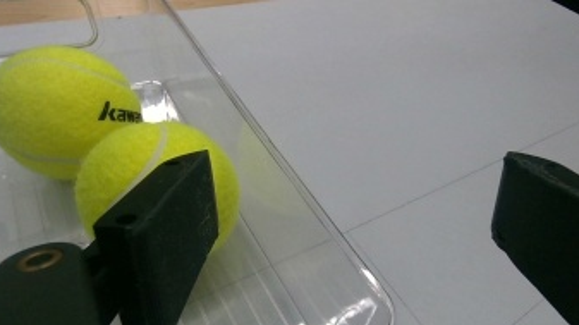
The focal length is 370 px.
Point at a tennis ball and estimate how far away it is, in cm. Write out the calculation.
Pixel: (59, 98)
Edges: (3, 149), (105, 62)
Apparent size = sqrt((105 - 3)^2 + (149 - 62)^2) = 134 px
Actual size ≈ 6.1 cm
Depth = focal length * actual size / apparent size = 370 * 6.1 / 134 = 16.8 cm
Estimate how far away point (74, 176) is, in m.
0.186
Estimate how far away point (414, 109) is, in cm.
31.3
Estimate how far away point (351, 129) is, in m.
0.282
